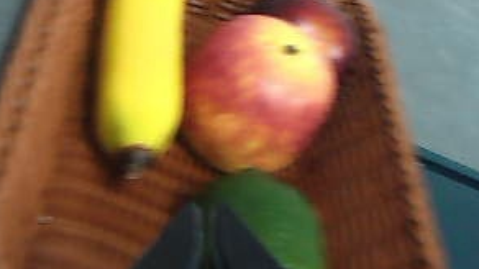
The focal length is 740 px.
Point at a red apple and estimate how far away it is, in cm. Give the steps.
Position in the image: (258, 79)
Edges: (200, 154), (308, 36)
Apparent span = √((308 - 200)² + (154 - 36)²) = 160 px
Actual span ≈ 7.6 cm
Depth = focal length · actual span / apparent span = 740 · 7.6 / 160 = 35.1 cm
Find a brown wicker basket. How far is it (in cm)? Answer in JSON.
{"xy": [48, 230], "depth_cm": 29.0}
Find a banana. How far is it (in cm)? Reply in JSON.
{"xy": [141, 38], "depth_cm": 33.4}
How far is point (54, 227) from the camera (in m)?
0.293
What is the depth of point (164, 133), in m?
0.306
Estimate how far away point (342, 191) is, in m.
0.365
